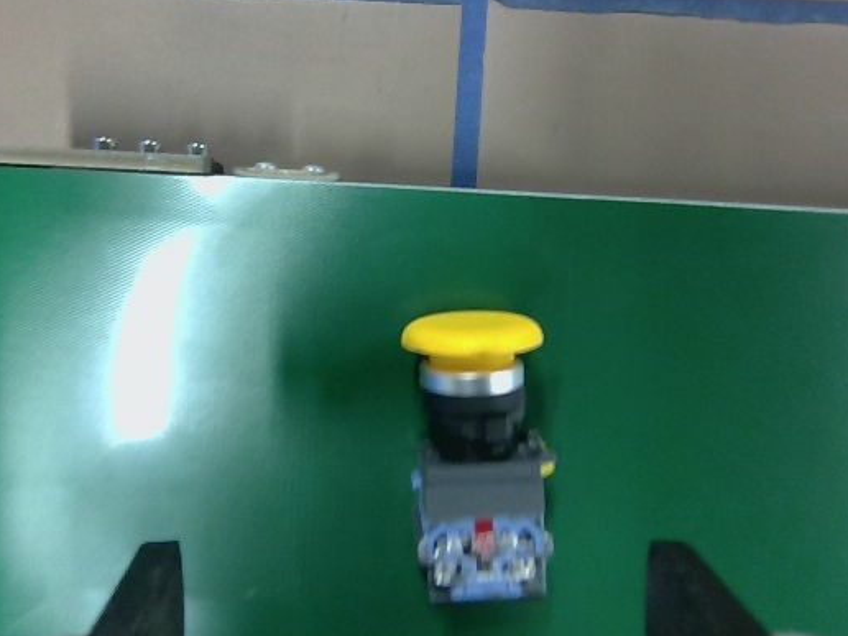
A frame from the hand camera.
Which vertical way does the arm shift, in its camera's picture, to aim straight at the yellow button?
Move the hand up.
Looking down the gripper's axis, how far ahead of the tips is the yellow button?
6.2 cm ahead.
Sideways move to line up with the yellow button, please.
Best guess: 1.5 cm right.
